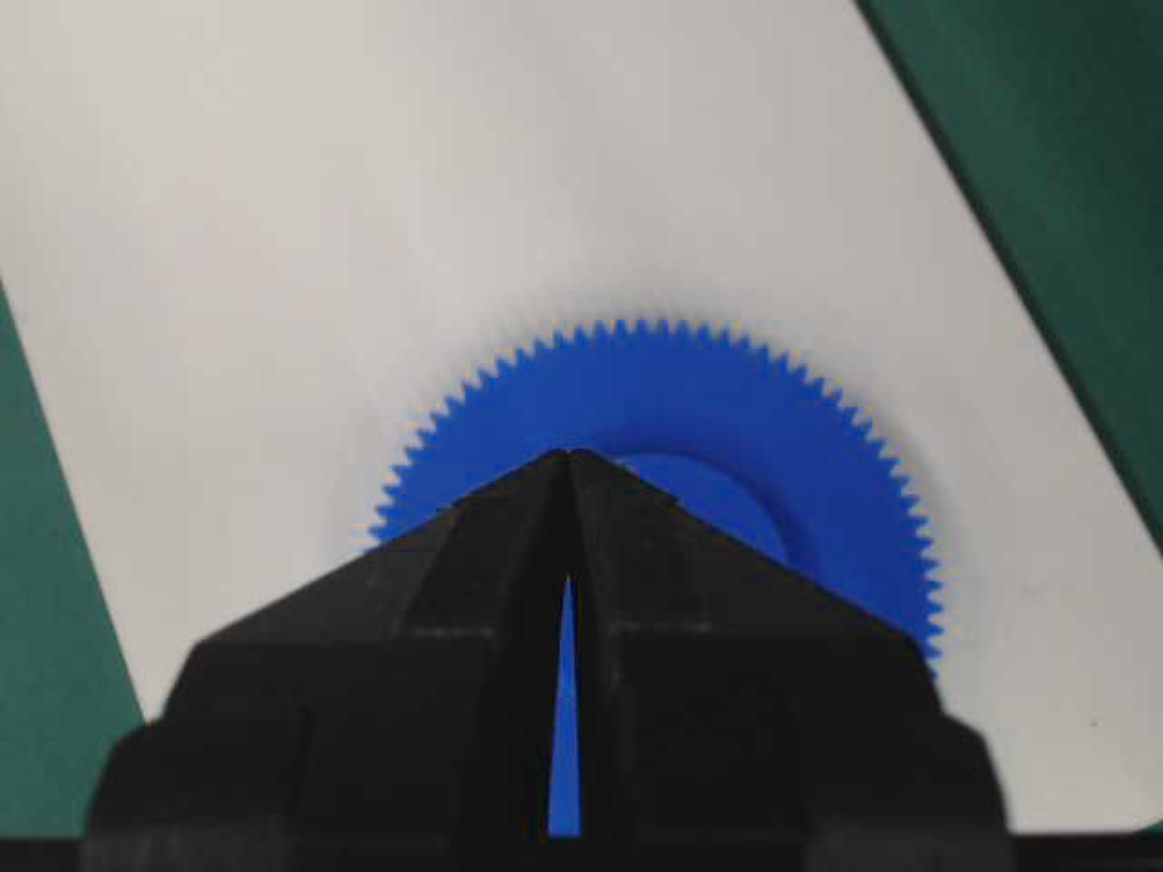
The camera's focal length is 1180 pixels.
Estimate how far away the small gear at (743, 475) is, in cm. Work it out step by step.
True span ≈ 11.0 cm
Edge pixels: (443, 412), (912, 511)
Apparent span = √((912 - 443)² + (511 - 412)²) = 479 px
Depth = focal length × true span / apparent span = 1180 × 11.0 / 479 = 27.1 cm
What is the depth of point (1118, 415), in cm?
31.7
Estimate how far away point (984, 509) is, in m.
0.28
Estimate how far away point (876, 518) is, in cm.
26.9
